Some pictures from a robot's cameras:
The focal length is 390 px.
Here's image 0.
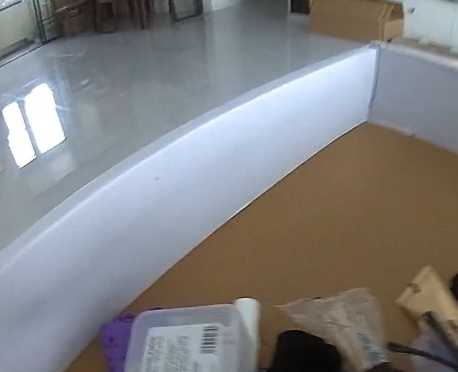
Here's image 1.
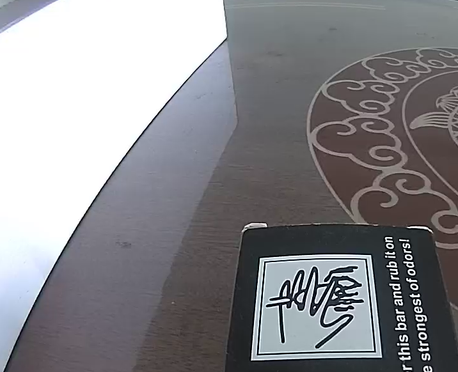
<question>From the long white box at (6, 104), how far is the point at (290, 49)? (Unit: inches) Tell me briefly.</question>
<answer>Roughly 9.5 inches in a straight line.</answer>
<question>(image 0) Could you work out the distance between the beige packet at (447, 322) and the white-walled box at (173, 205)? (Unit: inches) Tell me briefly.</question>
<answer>Around 7.6 inches, point to point.</answer>
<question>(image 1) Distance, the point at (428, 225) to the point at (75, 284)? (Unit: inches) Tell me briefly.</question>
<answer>Somewhere around 6.0 inches.</answer>
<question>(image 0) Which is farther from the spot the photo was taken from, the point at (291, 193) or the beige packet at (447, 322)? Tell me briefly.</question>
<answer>the point at (291, 193)</answer>
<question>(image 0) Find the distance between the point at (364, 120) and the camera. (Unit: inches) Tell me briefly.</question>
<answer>About 16.9 inches from the camera.</answer>
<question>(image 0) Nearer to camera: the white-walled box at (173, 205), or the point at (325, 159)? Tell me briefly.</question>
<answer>Should be the white-walled box at (173, 205).</answer>
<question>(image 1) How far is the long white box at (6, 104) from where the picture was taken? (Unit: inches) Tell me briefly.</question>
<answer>Roughly 5.3 inches.</answer>
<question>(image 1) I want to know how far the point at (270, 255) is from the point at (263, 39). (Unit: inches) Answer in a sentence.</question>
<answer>It's about 11.5 inches.</answer>
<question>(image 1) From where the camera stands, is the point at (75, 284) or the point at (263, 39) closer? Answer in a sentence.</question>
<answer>The point at (75, 284) sits closer.</answer>
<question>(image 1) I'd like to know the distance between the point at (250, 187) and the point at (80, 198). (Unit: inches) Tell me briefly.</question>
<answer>About 3.3 inches apart.</answer>
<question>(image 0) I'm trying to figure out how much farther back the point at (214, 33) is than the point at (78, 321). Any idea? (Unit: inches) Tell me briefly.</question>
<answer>Close to 113.2 inches.</answer>
